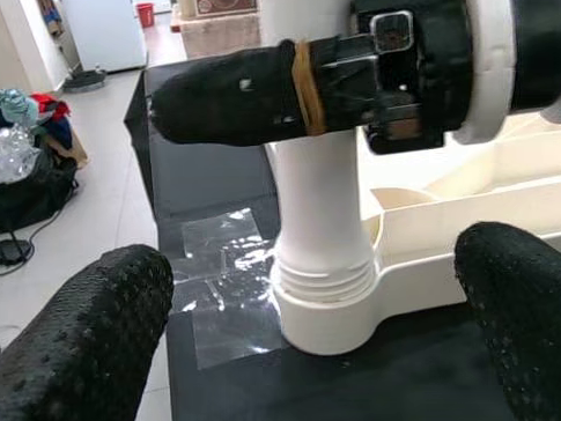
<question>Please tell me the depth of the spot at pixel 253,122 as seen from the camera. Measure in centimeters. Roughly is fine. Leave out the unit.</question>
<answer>16</answer>
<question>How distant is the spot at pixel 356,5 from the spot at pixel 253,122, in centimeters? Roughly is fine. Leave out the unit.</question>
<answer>6</answer>
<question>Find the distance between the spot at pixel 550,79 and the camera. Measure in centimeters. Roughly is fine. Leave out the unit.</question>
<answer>16</answer>
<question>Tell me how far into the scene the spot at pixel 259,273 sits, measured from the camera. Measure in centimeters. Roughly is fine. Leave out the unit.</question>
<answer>30</answer>
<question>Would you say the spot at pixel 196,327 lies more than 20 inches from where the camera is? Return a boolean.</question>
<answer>false</answer>
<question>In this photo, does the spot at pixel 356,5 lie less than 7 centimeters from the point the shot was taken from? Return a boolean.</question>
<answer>false</answer>
